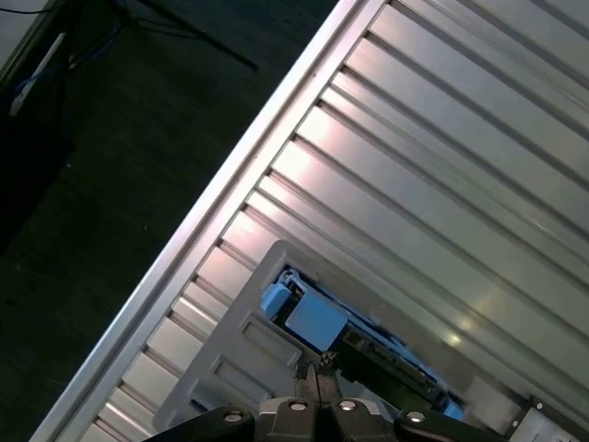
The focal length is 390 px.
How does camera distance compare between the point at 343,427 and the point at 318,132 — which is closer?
the point at 343,427

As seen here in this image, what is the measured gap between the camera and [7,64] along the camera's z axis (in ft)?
3.52

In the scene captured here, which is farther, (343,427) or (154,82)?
(154,82)

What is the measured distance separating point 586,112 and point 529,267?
153 mm

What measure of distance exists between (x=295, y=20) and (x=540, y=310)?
1133mm

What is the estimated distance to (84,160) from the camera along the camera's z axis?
1.19 metres

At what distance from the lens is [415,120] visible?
36.5cm

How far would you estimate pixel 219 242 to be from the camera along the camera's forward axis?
1.201 feet

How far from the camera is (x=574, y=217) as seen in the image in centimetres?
36.1

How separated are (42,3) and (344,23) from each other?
1.09 metres

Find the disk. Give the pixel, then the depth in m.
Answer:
[316,322], 0.202 m

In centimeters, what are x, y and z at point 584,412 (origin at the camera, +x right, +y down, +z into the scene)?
(26.3, 17.4, 35.3)

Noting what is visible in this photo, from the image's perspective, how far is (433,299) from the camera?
1.175 ft

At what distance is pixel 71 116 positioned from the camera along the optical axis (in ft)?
3.92

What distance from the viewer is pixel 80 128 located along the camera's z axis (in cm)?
119.2

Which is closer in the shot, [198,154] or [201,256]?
[201,256]

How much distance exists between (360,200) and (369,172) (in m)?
0.03

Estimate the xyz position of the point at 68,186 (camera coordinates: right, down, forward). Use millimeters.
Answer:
(-688, -104, 1183)
